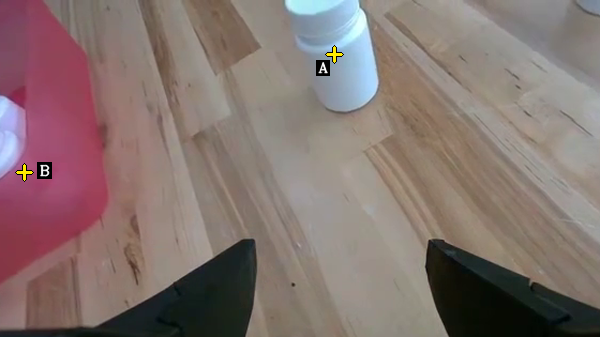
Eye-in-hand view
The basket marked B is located 186 mm from the end effector's fingertips.
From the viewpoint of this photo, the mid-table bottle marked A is 175 mm away.
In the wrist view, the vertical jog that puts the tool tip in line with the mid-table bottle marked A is 60 mm up.
